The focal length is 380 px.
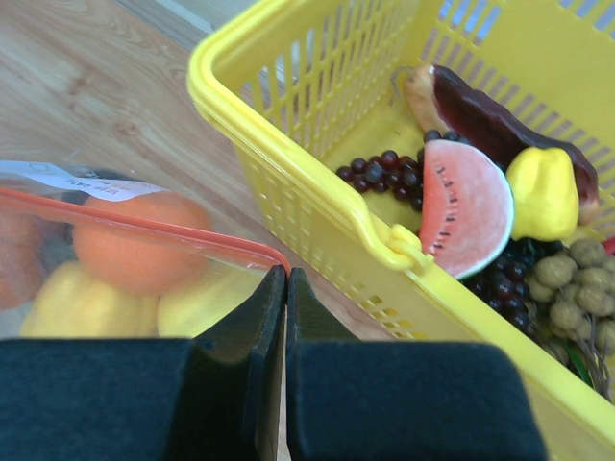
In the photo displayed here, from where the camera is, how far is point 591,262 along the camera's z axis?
33.6cm

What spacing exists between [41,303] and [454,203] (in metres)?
0.330

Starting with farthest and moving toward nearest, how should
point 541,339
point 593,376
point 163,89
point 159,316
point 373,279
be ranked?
1. point 163,89
2. point 541,339
3. point 593,376
4. point 373,279
5. point 159,316

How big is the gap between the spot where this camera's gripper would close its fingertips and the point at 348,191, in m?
0.050

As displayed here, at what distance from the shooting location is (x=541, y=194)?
1.130ft

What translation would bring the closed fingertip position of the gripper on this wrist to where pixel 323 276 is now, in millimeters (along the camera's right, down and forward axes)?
(26, 31, 241)

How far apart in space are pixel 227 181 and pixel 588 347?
38.7cm

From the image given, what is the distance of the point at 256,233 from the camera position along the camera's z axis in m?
0.415

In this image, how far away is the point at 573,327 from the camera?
0.302 metres

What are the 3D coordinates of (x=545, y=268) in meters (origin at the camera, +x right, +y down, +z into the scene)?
(0.211, 0.035, 0.324)

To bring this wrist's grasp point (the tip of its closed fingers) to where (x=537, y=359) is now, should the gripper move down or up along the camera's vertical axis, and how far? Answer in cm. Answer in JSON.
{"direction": "down", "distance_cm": 3.9}

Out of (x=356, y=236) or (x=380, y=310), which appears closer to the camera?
(x=356, y=236)

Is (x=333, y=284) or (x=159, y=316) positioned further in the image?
(x=333, y=284)

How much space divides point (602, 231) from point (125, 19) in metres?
0.654

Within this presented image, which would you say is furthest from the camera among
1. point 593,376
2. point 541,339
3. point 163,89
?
point 163,89

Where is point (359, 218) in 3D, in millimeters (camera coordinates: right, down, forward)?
(25, -4, 169)

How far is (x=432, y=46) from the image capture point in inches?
16.13

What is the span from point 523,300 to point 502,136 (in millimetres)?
177

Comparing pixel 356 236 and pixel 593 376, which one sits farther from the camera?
pixel 593 376

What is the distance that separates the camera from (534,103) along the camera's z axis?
0.384 meters

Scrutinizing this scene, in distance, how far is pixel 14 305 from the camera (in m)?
0.218

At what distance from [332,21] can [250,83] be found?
0.271ft

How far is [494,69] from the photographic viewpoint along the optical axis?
386 millimetres

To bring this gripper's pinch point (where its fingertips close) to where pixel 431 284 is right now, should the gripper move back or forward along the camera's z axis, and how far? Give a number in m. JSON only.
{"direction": "forward", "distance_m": 0.021}

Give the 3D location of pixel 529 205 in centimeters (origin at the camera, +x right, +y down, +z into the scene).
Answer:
(21.1, -2.2, 34.7)

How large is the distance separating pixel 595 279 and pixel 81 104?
1.846 feet

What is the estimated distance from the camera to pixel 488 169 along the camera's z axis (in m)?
0.348
